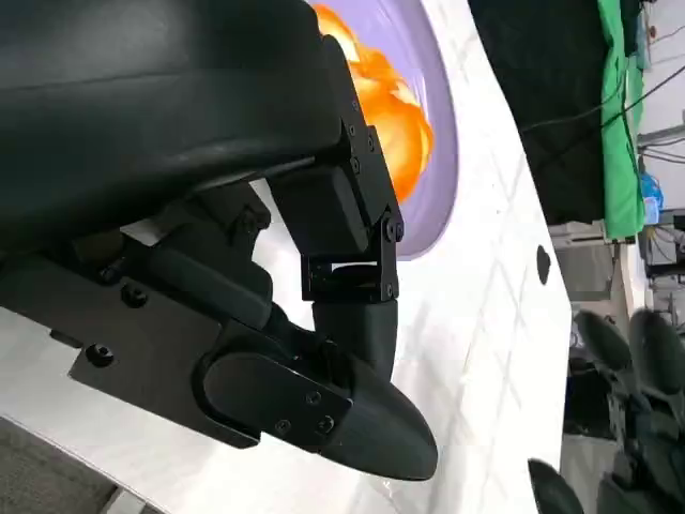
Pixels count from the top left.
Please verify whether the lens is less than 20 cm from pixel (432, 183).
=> Nope
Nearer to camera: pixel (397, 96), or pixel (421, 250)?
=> Pixel (397, 96)
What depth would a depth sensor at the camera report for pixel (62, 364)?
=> Around 13.1 cm
